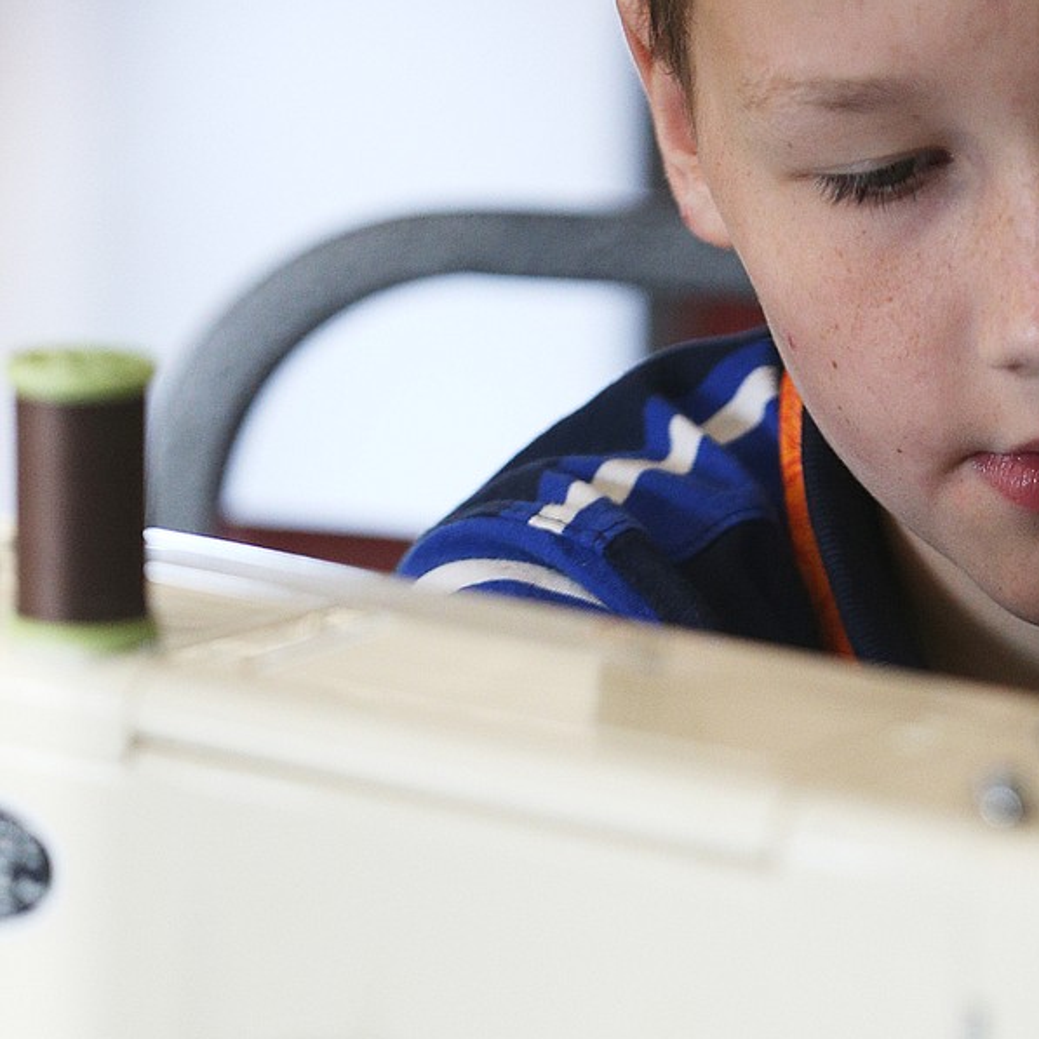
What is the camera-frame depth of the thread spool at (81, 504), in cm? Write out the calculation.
Opposite edges: (81, 346), (81, 629)
Actual size parallel to the image plane ≈ 4.7 cm
Size in the image = 629 − 346 = 283 px
Focal length ≈ 9000 px
Depth = focal length × actual size ÷ size in the image = 9000 × 4.7 ÷ 283 = 149.5 cm
